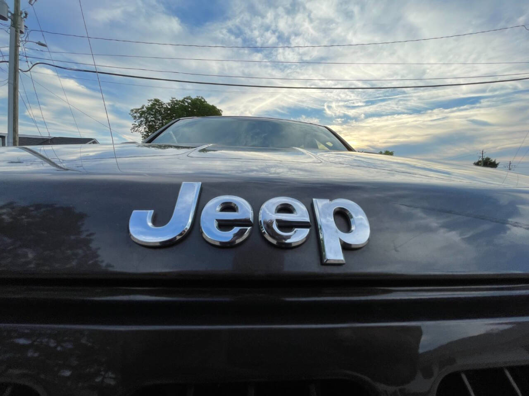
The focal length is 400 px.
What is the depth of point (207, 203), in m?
1.09
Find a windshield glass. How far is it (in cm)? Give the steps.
Pixel: (249, 134)
Edge pixels: (150, 142), (342, 143)
Apparent span = sqrt((342 - 150)^2 + (143 - 142)^2) = 192 px
Physical span: about 133.1 cm
Depth = focal length * physical span / apparent span = 400 * 133.1 / 192 = 277.3 cm
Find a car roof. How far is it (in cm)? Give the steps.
Pixel: (248, 116)
Edge pixels: (173, 120), (323, 125)
Apparent span = sqrt((323 - 173)^2 + (125 - 120)^2) = 150 px
Physical span: about 111.5 cm
Depth = focal length * physical span / apparent span = 400 * 111.5 / 150 = 297.3 cm
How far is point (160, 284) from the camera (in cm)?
105.5
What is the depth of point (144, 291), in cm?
105.1
